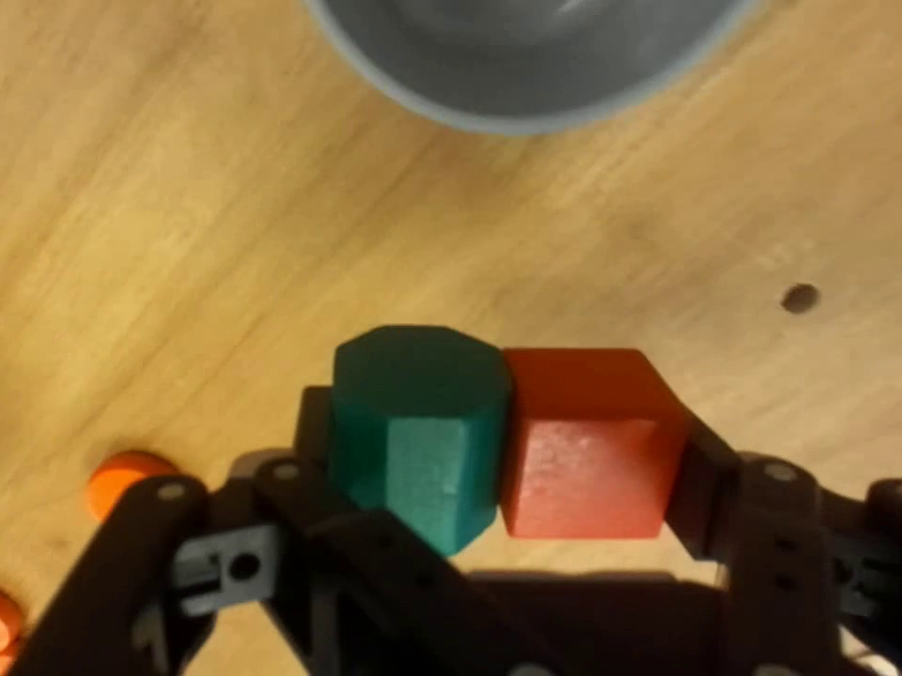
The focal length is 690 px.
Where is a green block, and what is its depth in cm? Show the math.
Position in the image: (422, 381)
Edges: (331, 427), (502, 448)
Span in pixels = √((502 − 331)² + (448 − 427)²) = 172 px
Actual span ≈ 3.5 cm
Distance from the camera = focal length × actual span ÷ span in pixels = 690 × 3.5 ÷ 172 = 14.0 cm
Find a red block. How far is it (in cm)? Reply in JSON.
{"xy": [598, 433], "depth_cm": 13.2}
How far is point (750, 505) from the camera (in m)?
0.104
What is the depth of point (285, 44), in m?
0.182
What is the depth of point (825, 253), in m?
0.196
